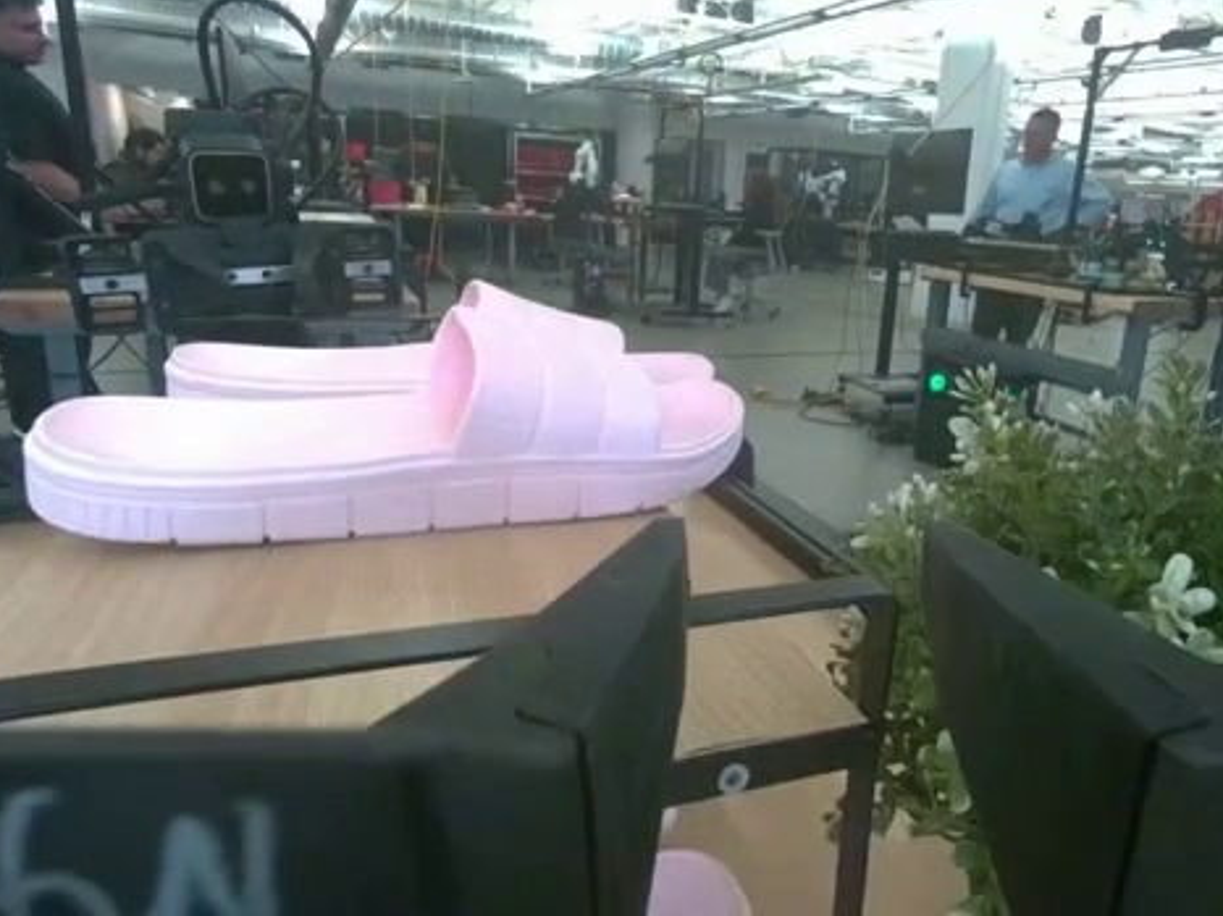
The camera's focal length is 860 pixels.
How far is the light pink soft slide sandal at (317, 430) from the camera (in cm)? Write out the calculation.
Actual size: about 25.5 cm
Opposite edges: (24, 455), (735, 395)
Apparent size = sqrt((735 - 24)^2 + (455 - 395)^2) = 714 px
Distance = focal length * actual size / apparent size = 860 * 25.5 / 714 = 30.7 cm
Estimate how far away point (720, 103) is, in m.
4.583
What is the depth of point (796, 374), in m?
4.801
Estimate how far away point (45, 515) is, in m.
0.255
